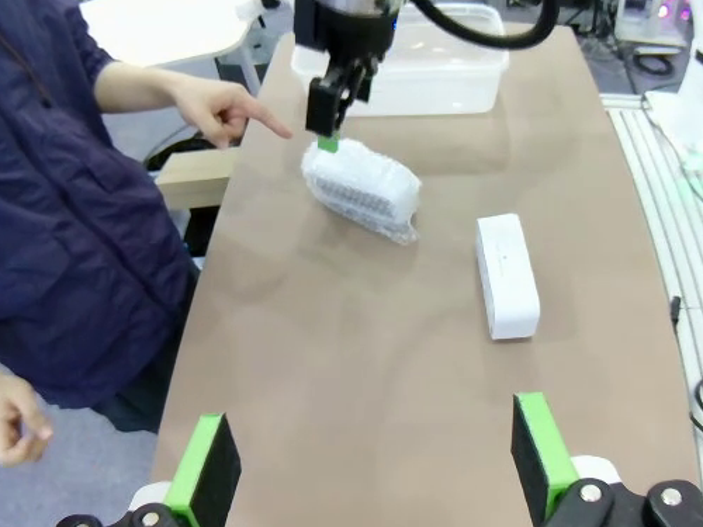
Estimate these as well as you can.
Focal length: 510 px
Depth reading at the surface at (263, 118)?
Answer:
62.1 cm
depth from camera for the surface at (346, 204)
Answer:
65.1 cm
Does the surface at (651, 339) sit beyond the 20 cm mark from the camera? Write 1 for yes and 0 for no.
Answer:
1
Work out how far the surface at (346, 204) is from the surface at (263, 118).
Answer:
15.2 cm
Could you check which is nearer to the camera, the surface at (287, 229) or the surface at (402, 347)?
Answer:
the surface at (402, 347)
depth of the surface at (475, 423)
Answer:
50.0 cm
need distance the surface at (475, 423) to the surface at (217, 340)
Answer:
31.5 cm
